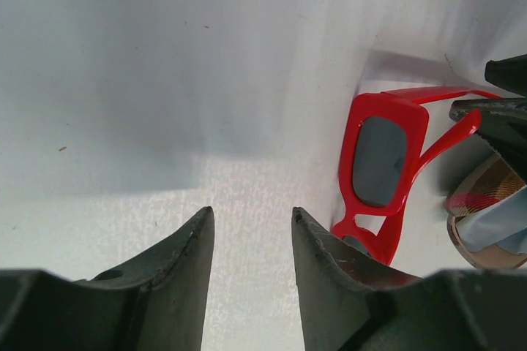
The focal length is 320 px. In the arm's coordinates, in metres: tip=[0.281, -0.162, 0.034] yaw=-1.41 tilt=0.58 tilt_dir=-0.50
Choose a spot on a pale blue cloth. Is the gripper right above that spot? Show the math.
Pale blue cloth: at (517, 224)
Where the gripper would land: (234, 190)
Error right in the picture ≈ 0.217 m
Error up in the picture ≈ -0.056 m
Picture right, in the arm's axes = (cos(yaw), sin(yaw)) = (cos(-1.41), sin(-1.41)) = (0.160, -0.987)
Picture up, in the arm's axes = (-sin(yaw), cos(yaw)) = (0.987, 0.160)
Move = error right × picture right + error up × picture up = 0.217 × (0.160, -0.987) + (-0.056) × (0.987, 0.160) = (-0.021, -0.223) m
Goal = tip + move = (0.281, -0.162) + (-0.021, -0.223) = (0.260, -0.385) m
Distance to move = √((-0.021)² + (-0.223)²) = 0.224 m
Lined up (within 0.02 m)? 0.224 ≥ 0.02, so no
